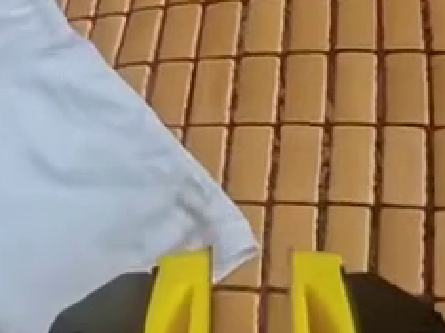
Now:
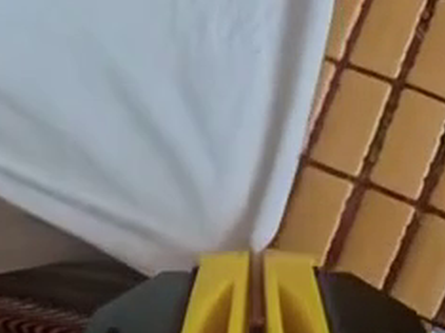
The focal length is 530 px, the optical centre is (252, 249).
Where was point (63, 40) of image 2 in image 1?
[2, 244]
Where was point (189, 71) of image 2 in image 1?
[106, 243]
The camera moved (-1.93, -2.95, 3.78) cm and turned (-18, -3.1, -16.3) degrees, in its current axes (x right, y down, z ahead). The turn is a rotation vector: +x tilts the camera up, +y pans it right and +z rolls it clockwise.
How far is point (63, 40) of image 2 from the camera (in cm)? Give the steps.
Same point in image 1: (2, 244)
Lens distortion: too large to triangulate
Depth by eye ≈ 23.7 cm
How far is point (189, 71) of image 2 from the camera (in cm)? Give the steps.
Same point in image 1: (106, 243)
Lens distortion: too large to triangulate
Depth by eye ≈ 22.1 cm
